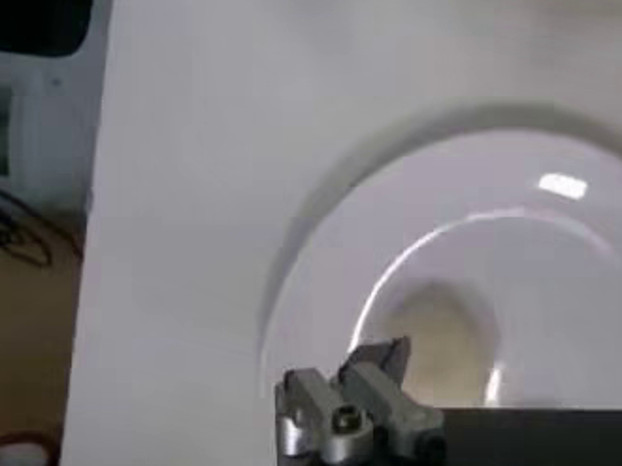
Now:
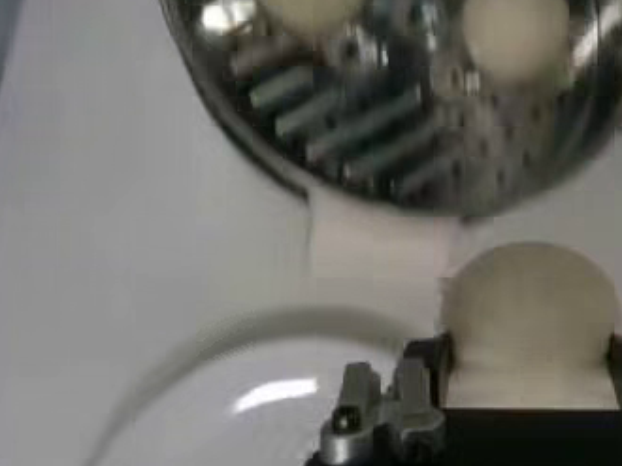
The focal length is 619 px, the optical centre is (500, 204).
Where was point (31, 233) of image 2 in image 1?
[182, 23]
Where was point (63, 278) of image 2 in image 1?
[222, 75]
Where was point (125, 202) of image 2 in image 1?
out of view
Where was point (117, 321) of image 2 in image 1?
[286, 125]
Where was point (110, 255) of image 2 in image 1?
[271, 48]
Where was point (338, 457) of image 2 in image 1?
on the gripper
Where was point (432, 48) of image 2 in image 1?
out of view
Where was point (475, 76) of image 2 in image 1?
out of view
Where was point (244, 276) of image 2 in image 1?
[423, 72]
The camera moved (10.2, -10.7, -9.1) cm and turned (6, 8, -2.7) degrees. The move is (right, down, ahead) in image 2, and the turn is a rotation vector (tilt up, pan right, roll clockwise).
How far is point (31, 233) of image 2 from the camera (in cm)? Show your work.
Match in image 1: (182, 23)
Lens distortion: too large to triangulate
Depth ~ 45.9 cm
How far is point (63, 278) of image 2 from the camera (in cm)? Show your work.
Match in image 1: (222, 75)
Lens distortion: small
Corrected for the turn = (222, 75) rotated by (-6, -8, 2.7) degrees = (122, 119)
Shift in y = 119 - 278 = -159 px
Pixels from centre = 119 - 204 = -85 px
Depth = (focal length * move down - pixels from centre * move ahead) / shift = (619 * (-10.7) - (-85) * (-9.1)) / (-159) = (-6623.3 - 773.5) / (-159) = -7396.8 / (-159) = 46.5 cm
